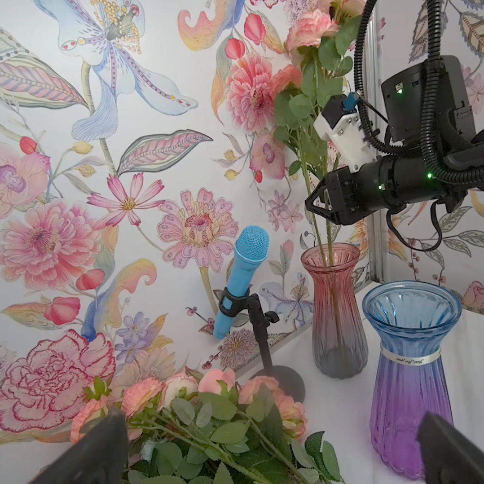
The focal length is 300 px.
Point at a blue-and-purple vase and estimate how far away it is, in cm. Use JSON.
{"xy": [407, 373], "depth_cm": 33.7}
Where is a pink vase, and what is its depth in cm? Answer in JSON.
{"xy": [337, 308], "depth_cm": 51.0}
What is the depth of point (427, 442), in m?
0.092
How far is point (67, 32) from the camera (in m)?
0.383
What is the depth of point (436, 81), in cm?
27.0
